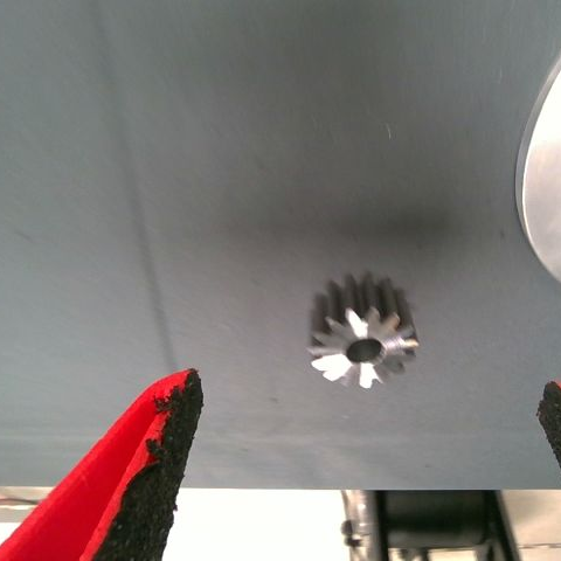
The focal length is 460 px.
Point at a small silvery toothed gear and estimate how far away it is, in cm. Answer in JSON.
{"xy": [365, 339], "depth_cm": 17.3}
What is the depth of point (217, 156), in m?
0.151
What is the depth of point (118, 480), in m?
0.066
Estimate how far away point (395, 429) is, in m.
0.243
